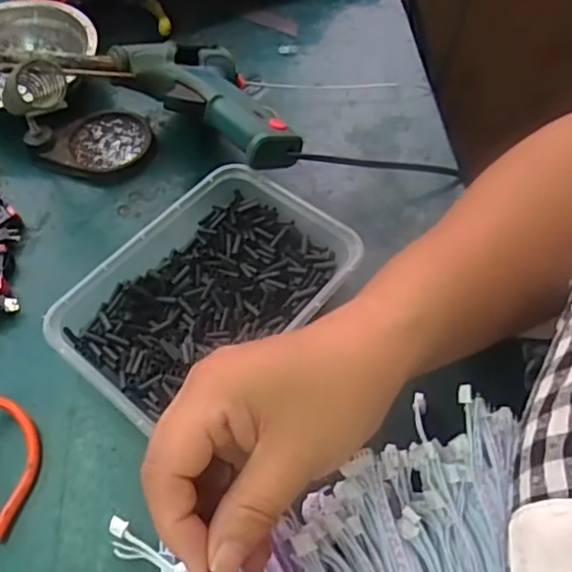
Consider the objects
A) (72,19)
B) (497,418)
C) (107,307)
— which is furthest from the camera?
(72,19)

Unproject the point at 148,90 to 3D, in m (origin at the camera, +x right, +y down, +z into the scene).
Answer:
(-0.099, -0.141, 0.424)

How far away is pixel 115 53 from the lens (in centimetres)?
41.0

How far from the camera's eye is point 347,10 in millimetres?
533

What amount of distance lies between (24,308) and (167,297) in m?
0.095

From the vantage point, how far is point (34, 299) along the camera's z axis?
0.375m

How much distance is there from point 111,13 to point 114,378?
33.8cm

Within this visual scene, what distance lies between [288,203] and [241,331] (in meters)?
0.086

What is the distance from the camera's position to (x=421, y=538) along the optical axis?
282 millimetres

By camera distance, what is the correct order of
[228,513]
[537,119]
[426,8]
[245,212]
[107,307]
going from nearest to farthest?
[228,513]
[107,307]
[245,212]
[426,8]
[537,119]

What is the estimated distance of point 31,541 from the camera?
0.986ft

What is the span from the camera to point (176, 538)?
0.705 ft

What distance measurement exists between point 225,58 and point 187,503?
333 mm

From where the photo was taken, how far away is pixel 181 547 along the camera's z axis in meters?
0.215

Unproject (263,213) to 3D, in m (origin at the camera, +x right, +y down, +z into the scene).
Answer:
(-0.015, -0.046, 0.385)

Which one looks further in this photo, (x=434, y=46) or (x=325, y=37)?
(x=434, y=46)

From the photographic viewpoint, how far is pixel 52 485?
314mm

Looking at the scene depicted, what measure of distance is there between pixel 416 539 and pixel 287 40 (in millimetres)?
396

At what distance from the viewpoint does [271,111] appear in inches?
18.71

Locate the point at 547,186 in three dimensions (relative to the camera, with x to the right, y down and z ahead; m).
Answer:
(0.128, -0.050, 0.311)

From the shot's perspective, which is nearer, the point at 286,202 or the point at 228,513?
the point at 228,513

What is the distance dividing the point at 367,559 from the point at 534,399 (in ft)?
0.357
